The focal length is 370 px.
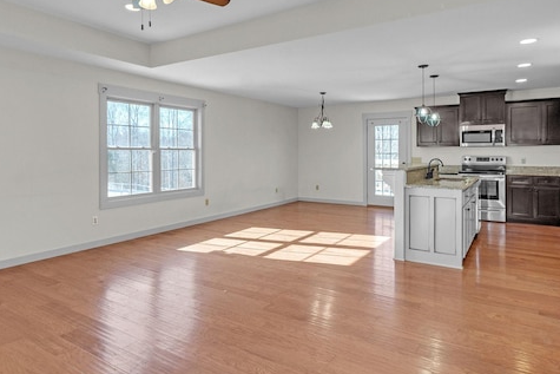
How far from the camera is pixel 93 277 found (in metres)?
3.94

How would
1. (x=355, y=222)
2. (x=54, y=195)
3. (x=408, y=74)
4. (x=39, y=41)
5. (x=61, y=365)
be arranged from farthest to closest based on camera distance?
(x=355, y=222)
(x=408, y=74)
(x=54, y=195)
(x=39, y=41)
(x=61, y=365)

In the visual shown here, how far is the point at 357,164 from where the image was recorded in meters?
9.09

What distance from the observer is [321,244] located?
5.32 metres

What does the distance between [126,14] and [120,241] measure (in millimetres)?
3173

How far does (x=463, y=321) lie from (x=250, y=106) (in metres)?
6.37

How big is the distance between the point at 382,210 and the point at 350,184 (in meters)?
1.19

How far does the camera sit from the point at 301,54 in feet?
14.8

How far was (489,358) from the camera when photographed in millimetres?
2344

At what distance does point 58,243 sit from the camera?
4.80 metres

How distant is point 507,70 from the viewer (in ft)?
17.6

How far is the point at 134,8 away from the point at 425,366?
3131mm

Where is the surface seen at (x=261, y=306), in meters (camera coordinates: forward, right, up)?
(3.19, -0.16, -1.02)

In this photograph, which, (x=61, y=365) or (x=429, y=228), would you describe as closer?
(x=61, y=365)

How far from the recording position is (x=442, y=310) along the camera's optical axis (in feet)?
10.0

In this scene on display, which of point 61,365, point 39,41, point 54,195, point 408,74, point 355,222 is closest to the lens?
point 61,365

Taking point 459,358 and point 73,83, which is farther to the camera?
point 73,83

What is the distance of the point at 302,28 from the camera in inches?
152

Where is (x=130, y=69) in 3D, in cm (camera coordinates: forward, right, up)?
(520, -212, 167)

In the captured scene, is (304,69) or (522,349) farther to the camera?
(304,69)

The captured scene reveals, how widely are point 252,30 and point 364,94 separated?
404 cm

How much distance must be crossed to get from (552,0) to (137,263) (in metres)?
4.85

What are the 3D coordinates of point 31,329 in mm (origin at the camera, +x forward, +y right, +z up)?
(2768, -1849, -1058)
